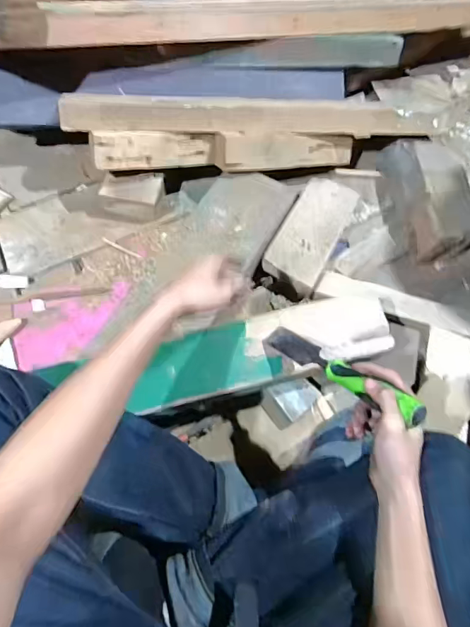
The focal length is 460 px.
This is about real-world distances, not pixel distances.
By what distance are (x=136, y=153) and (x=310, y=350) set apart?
49.1 cm

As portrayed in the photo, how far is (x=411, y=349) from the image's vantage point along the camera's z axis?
866 mm

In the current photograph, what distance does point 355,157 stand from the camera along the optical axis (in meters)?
1.02

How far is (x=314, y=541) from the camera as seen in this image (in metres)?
0.55

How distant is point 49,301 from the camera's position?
0.87 meters

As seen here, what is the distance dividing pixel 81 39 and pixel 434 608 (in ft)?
3.01

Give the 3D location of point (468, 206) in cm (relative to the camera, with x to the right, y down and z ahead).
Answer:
(44.4, -20.7, 84.8)

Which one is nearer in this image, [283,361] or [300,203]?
[283,361]

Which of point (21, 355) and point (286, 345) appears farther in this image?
point (21, 355)

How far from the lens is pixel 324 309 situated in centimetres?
72.0

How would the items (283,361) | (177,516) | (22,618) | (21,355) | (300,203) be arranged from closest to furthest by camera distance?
1. (22,618)
2. (177,516)
3. (283,361)
4. (21,355)
5. (300,203)

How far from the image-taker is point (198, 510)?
602 millimetres

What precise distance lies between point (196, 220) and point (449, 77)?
0.86 meters

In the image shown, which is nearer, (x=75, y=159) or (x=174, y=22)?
(x=174, y=22)

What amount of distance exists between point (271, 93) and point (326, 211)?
29.8cm

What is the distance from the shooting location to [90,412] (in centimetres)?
40.1

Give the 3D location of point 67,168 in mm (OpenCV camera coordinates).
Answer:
(-364, -319, 973)

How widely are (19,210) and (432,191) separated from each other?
0.83 metres

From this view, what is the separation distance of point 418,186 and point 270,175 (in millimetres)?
299

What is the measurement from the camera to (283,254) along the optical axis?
85.7 centimetres

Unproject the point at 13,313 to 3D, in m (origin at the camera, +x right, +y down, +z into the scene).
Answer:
(-0.409, -0.004, 0.851)

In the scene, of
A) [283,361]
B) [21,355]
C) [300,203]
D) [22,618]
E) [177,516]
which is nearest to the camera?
[22,618]

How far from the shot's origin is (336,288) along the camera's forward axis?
87.5cm
